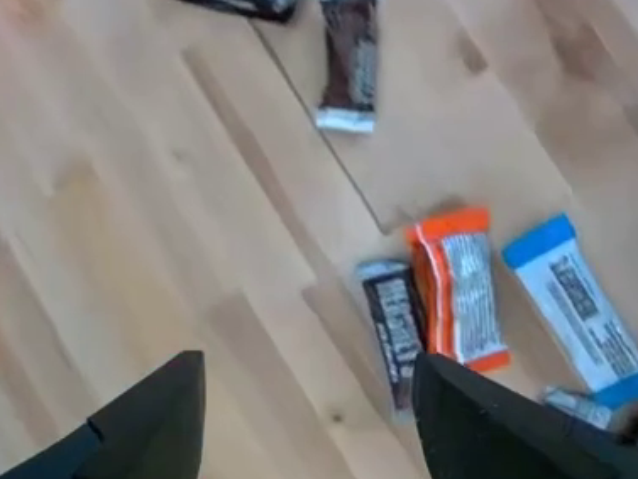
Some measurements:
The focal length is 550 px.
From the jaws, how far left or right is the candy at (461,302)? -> right by 8.3 cm
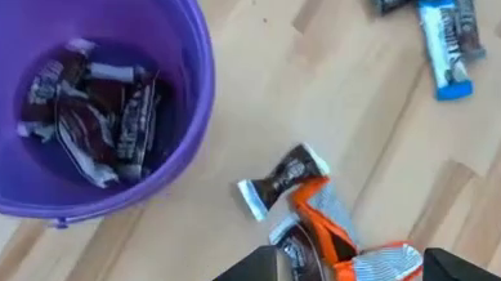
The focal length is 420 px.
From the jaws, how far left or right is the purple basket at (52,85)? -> left by 18.5 cm
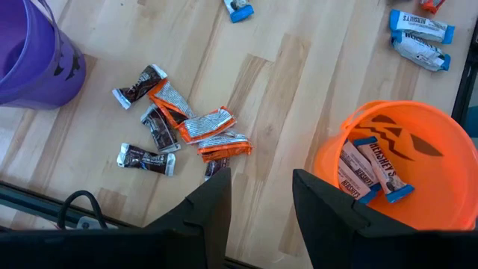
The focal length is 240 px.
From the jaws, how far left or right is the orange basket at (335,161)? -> right by 7.9 cm
